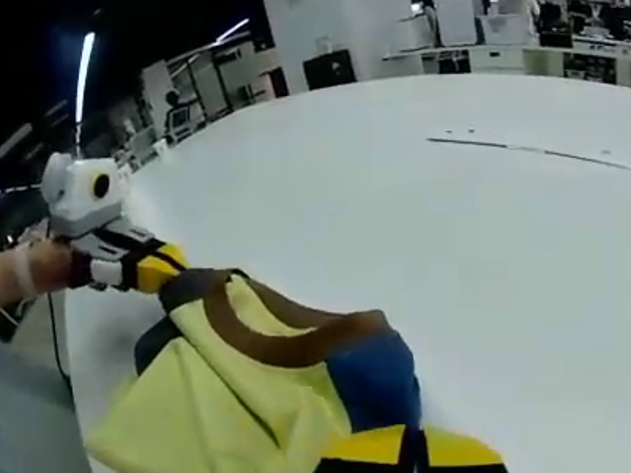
What is the distance between the spot at (292, 368) and the spot at (256, 342), measured point to point? Measure in centimetres. Use a full sentence.
The Euclidean distance from the spot at (292, 368) to the spot at (256, 342) measures 3.2 centimeters.
distance camera the spot at (256, 342)
Measure in centimetres. Use a full sentence.
The estimated depth of the spot at (256, 342) from the camera is 19.4 centimeters.
The garment near (223, 413) vs the spot at (508, 26), which is nearer the lens? Use a full sentence.
Between the spot at (508, 26) and the garment near (223, 413), the nearer to the camera turns out to be the garment near (223, 413).
How far back from the lens is the spot at (205, 330)? Measure in centimetres. Use a full sentence.
The spot at (205, 330) has a depth from the camera of 20.3 centimeters.
